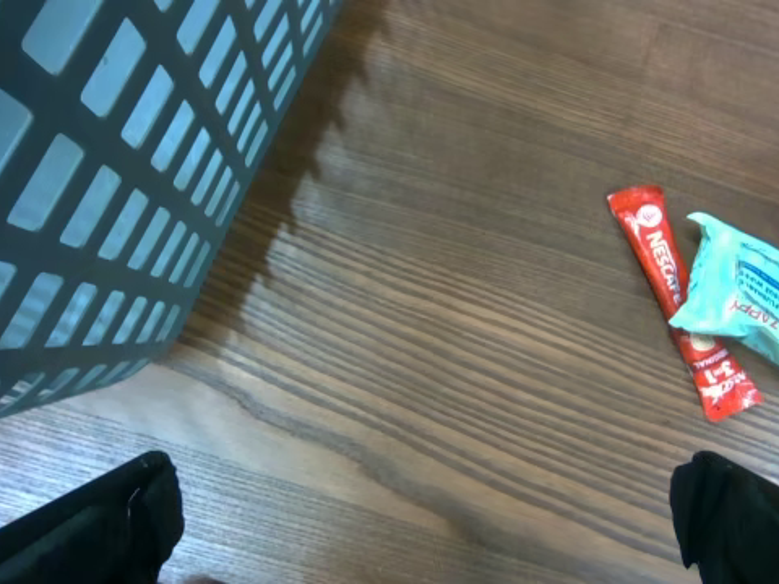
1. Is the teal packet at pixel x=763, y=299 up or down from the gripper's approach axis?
down
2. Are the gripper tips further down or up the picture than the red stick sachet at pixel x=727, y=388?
down
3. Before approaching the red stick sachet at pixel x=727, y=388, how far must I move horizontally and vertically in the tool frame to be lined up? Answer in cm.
17.7 right and 11.9 down
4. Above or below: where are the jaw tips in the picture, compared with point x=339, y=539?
above
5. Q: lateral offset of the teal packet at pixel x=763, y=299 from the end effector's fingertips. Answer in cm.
19.0 right
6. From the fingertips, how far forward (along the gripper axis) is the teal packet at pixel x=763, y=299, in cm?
20.0
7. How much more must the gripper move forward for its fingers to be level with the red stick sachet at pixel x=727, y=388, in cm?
18.9
